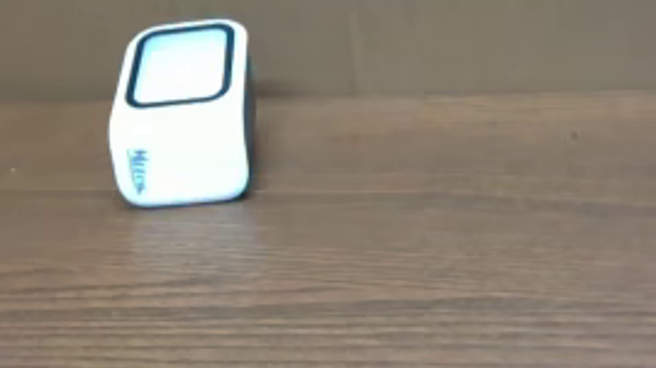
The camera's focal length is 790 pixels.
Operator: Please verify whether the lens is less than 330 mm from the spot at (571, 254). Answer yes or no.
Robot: No
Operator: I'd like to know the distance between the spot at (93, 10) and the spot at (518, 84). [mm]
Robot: Around 366 mm, point to point.
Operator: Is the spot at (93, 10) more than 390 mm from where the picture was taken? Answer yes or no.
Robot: Yes
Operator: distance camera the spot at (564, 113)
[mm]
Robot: I'd say 581 mm.
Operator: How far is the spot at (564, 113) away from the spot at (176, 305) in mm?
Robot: Straight line: 316 mm.
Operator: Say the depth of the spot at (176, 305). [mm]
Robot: Approximately 427 mm.
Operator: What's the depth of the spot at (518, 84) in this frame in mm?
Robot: I'd say 621 mm.
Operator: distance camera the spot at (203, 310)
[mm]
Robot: The camera is 423 mm from the spot at (203, 310).
